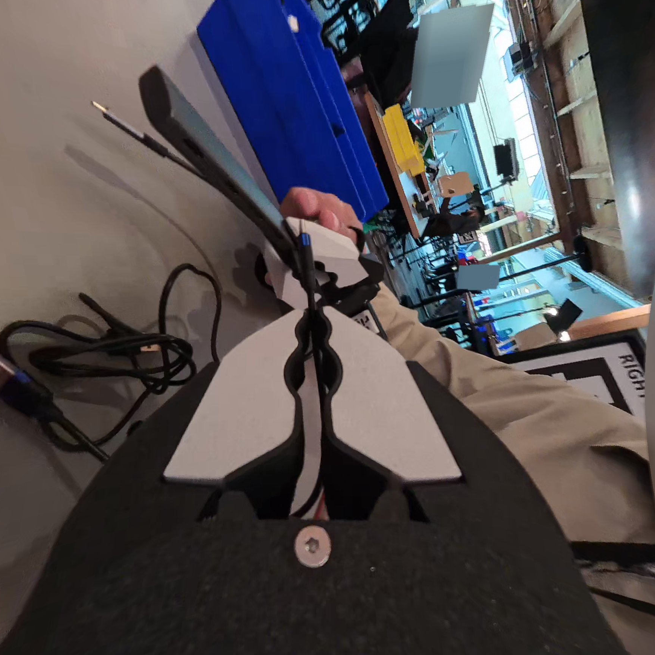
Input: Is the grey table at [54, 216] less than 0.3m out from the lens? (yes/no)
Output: yes
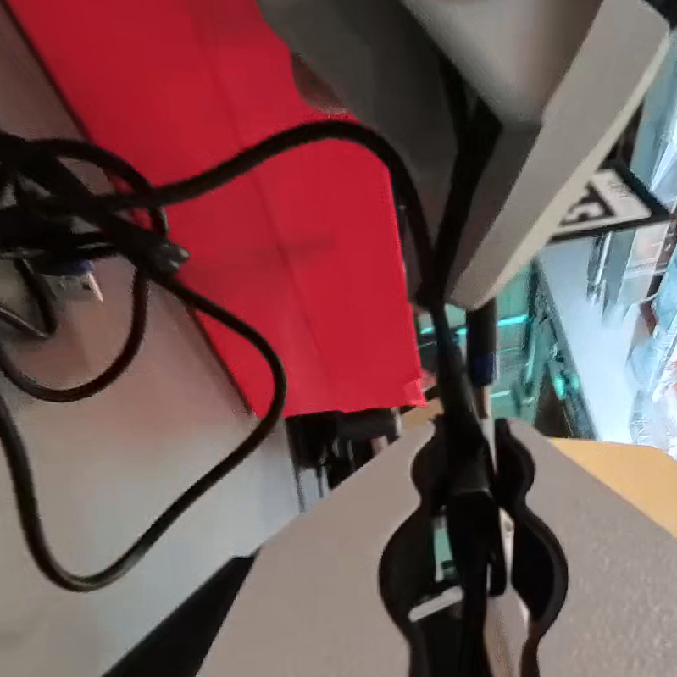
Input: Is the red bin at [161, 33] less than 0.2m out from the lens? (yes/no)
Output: no
